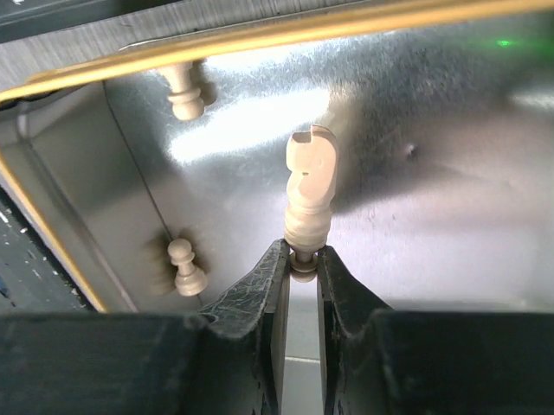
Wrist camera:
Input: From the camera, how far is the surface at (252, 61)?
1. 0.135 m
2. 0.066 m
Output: 1. 0.135 m
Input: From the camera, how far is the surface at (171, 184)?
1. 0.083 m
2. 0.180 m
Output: 2. 0.180 m
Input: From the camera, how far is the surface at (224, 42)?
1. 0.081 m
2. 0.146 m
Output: 1. 0.081 m
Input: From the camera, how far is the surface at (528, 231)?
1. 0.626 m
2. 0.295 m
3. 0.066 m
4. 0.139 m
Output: 4. 0.139 m
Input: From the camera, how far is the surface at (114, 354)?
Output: 0.033 m
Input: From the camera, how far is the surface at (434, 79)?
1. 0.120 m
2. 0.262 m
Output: 1. 0.120 m
